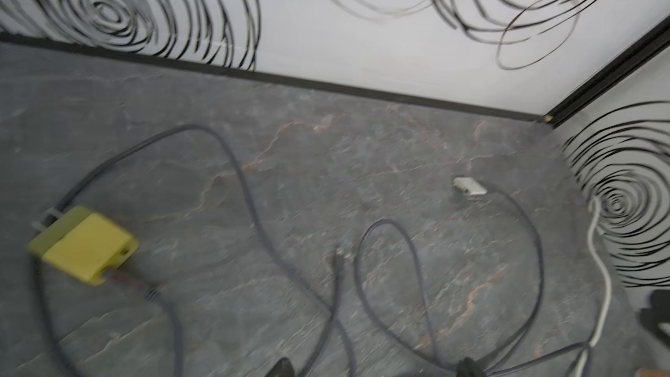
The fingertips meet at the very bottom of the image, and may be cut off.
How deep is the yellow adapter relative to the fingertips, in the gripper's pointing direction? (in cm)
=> 11.4 cm.
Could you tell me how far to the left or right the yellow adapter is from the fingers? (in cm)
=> Left by 22.3 cm.
